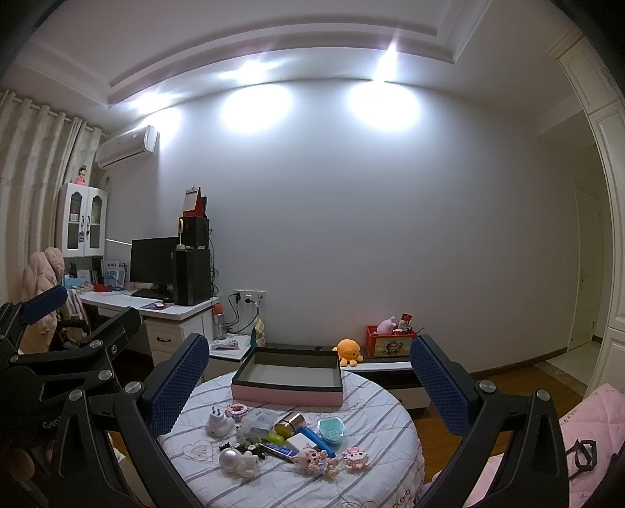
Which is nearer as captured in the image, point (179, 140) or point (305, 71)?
point (305, 71)

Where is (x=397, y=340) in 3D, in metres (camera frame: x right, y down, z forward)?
(0.574, 0.462, 1.422)

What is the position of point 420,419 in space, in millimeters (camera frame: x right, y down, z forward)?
(737, 990, 1216)

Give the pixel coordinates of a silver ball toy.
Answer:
(234, 461)

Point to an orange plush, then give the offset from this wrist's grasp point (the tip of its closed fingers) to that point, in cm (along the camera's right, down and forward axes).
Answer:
(348,352), offset (24.0, 46.7, 123.9)

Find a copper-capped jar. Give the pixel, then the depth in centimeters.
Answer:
[290, 424], 40.8 centimeters

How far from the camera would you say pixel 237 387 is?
0.529 metres

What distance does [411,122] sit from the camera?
5.030ft

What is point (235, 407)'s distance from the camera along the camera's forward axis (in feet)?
1.533

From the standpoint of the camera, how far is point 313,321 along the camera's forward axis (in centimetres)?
167.5

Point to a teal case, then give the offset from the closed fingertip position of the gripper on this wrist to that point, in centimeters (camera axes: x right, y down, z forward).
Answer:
(330, 429), offset (4.4, 28.3, 27.1)

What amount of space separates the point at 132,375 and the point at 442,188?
299.8cm

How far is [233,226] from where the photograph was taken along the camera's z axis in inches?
66.47

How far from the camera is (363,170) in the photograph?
5.220ft

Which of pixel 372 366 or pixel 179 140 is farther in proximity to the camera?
pixel 179 140

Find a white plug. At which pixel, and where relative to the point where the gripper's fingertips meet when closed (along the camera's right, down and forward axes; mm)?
(217, 423), offset (-182, 275, 256)

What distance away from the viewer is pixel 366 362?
54.37 inches

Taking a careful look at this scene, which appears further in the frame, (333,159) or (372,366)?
(333,159)

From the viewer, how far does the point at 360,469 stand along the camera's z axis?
302mm

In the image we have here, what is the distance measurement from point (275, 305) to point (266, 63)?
189.1cm

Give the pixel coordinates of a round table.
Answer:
[375, 485]

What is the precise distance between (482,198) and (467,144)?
1.584 ft

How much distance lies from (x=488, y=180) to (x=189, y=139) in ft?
8.456
